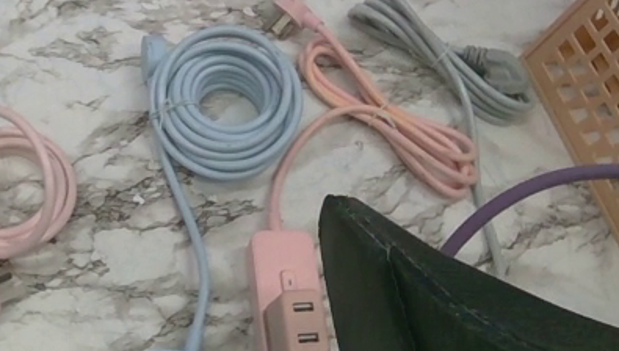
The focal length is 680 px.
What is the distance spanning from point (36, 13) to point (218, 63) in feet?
0.535

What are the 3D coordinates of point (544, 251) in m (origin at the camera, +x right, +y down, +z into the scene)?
(0.177, 0.057, 0.575)

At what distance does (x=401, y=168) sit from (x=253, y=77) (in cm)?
14.2

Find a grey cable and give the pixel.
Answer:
(447, 55)

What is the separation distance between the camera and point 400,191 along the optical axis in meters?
0.558

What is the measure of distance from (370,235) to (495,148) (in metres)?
0.505

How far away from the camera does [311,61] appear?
57.1 centimetres

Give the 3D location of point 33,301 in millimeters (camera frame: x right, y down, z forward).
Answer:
(-183, 85, 433)

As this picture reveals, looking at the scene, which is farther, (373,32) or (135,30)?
(373,32)

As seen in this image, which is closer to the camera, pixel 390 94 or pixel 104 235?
pixel 104 235

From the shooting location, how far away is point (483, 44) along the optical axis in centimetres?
65.5

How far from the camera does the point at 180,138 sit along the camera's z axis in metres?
0.485

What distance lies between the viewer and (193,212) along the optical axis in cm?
49.6

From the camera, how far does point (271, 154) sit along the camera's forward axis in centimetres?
48.9

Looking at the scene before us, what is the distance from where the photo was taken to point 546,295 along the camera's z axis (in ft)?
1.833

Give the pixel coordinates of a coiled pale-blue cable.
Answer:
(224, 94)

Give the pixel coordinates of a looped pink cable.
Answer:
(0, 173)

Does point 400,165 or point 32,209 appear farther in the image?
point 400,165

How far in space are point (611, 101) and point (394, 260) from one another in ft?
1.727

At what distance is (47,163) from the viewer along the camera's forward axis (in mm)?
411
